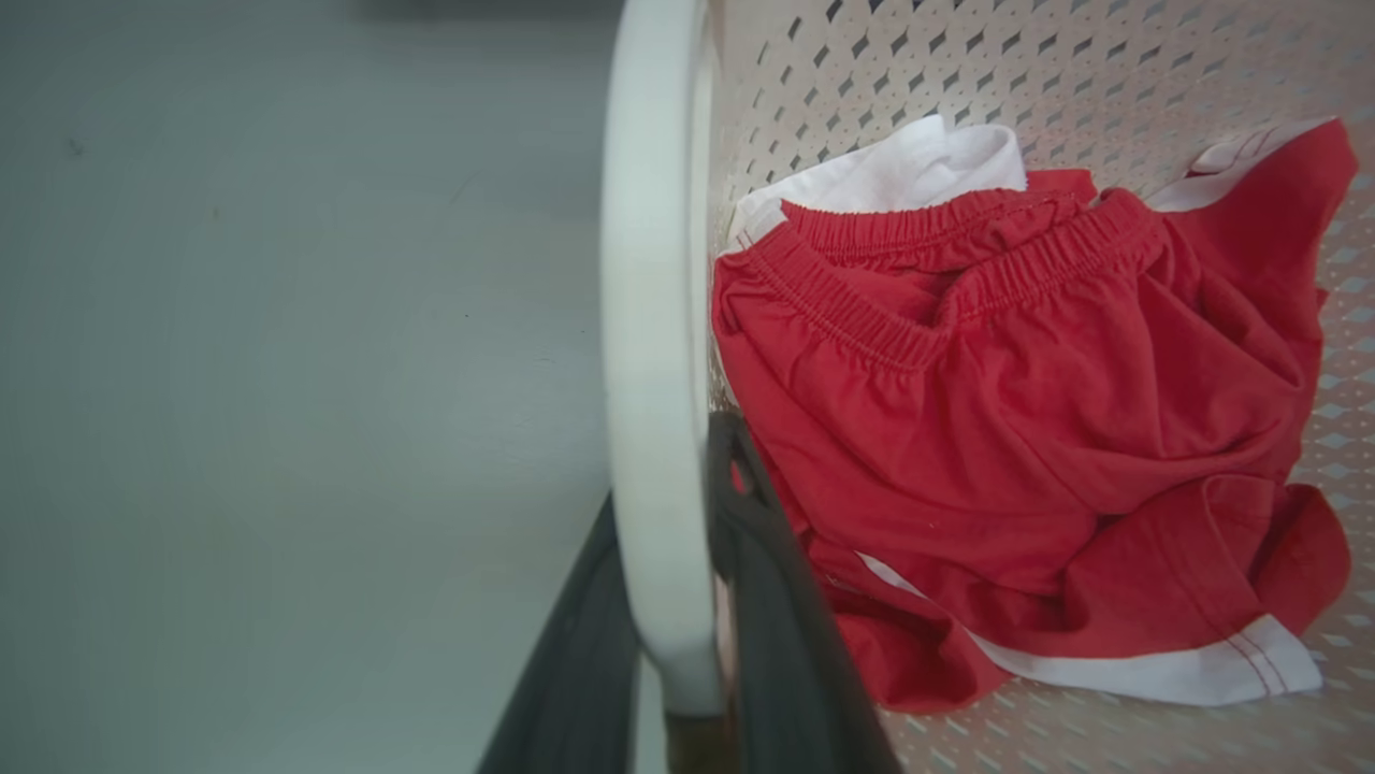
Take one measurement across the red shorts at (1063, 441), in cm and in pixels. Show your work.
Actual size ≈ 16.5 cm
Opposite edges: (1026, 192), (1100, 689)
Size in pixels = √((1100 - 1026)² + (689 - 192)²) = 502 px
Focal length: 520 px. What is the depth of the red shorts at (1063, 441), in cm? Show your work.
Depth = focal length · actual size / size in pixels = 520 · 16.5 / 502 = 17.1 cm
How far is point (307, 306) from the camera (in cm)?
22.3
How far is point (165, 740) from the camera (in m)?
0.201
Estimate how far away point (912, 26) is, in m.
0.148
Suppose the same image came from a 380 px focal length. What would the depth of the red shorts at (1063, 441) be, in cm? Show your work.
Depth = focal length · actual size / size in pixels = 380 · 16.5 / 502 = 12.5 cm
